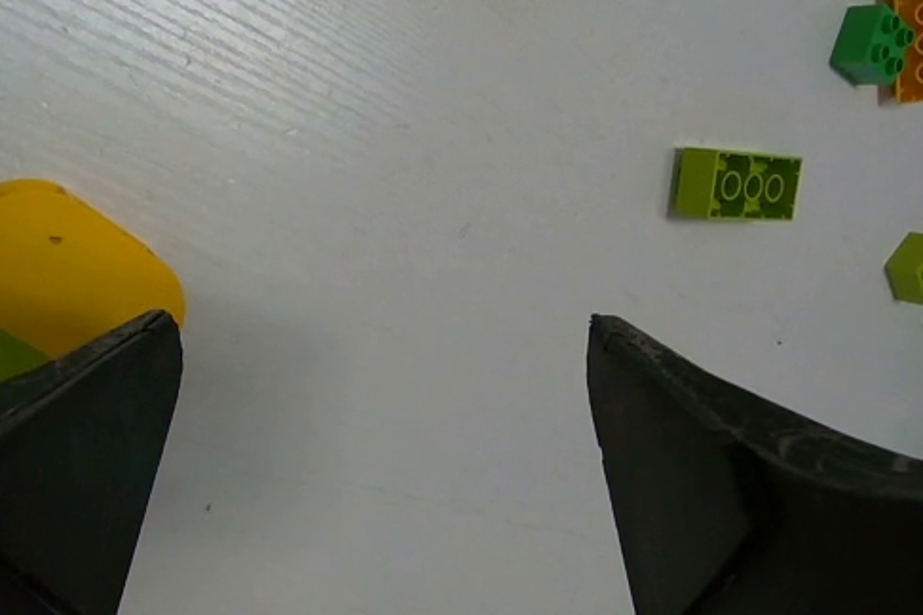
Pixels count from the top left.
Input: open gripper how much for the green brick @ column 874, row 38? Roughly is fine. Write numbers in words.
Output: four centimetres
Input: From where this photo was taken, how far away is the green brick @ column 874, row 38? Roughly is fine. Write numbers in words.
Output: thirty-eight centimetres
